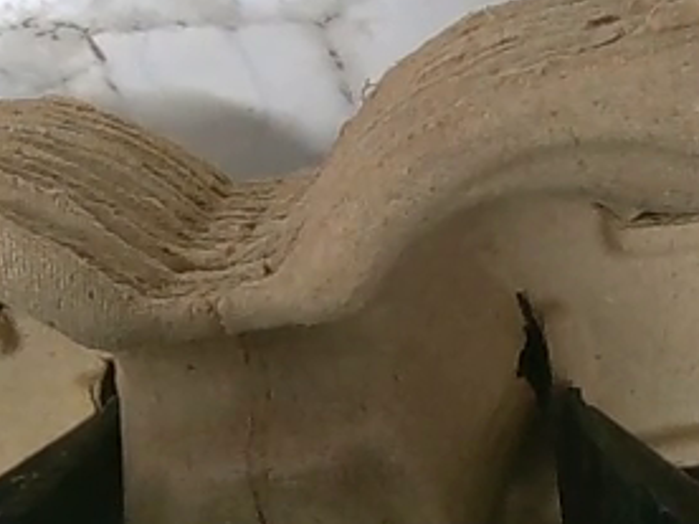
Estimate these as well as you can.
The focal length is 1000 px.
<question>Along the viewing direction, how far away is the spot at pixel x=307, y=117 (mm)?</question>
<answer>About 178 mm from the camera.</answer>
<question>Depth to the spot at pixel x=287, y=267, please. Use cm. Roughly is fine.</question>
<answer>The camera is 10 cm from the spot at pixel x=287, y=267.</answer>
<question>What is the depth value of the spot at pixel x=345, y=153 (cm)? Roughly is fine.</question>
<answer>The camera is 11 cm from the spot at pixel x=345, y=153.</answer>
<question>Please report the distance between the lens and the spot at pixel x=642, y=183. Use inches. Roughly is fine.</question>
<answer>4 in.</answer>
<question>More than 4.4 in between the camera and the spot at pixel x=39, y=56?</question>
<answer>Yes.</answer>
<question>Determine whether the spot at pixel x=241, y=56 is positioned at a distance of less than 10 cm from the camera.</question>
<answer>No.</answer>
